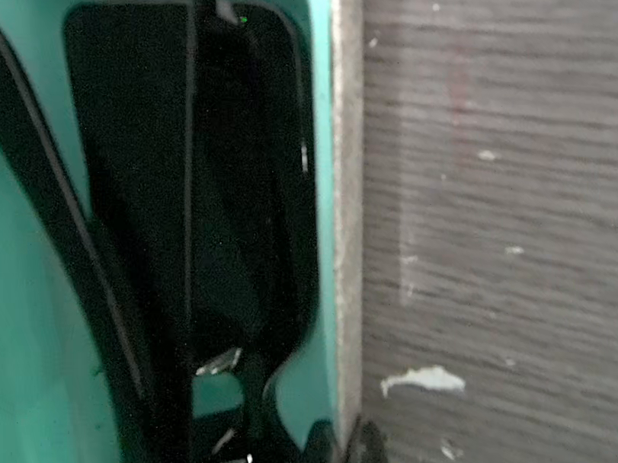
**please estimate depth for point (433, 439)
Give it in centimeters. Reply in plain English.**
Its depth is about 10 cm.

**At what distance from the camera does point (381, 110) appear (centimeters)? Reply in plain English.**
Roughly 8 cm from the viewpoint.

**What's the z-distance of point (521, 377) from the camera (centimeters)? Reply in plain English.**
Maybe 9 cm.

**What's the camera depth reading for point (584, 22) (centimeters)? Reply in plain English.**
I'd estimate 6 cm.

